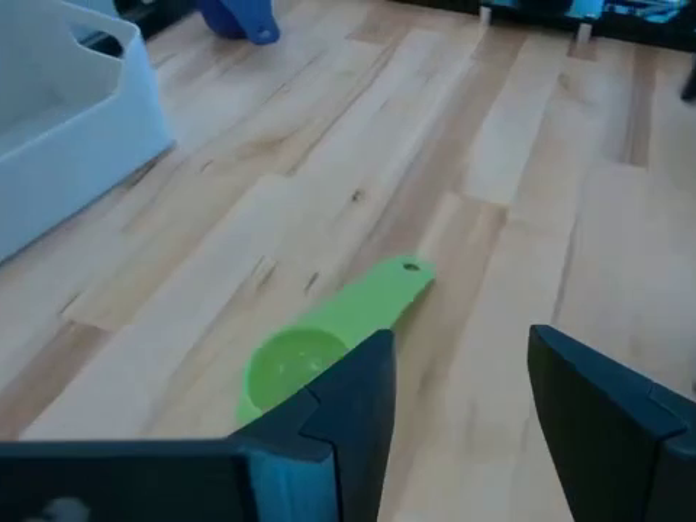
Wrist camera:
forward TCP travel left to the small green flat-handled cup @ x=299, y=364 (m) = 0.104
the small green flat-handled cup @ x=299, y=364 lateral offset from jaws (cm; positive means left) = 6.9
